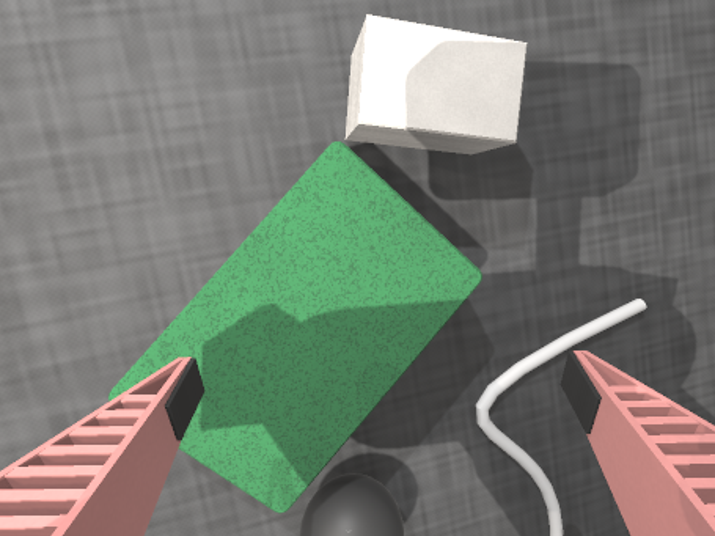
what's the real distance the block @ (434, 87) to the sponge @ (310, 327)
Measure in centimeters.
9.2
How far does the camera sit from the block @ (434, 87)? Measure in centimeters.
13.5
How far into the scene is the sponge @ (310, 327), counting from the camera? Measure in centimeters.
14.7
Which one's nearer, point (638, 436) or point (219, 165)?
point (638, 436)
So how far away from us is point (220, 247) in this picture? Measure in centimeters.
17.4
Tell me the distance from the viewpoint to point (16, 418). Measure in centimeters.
17.4
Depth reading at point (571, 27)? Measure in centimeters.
17.9
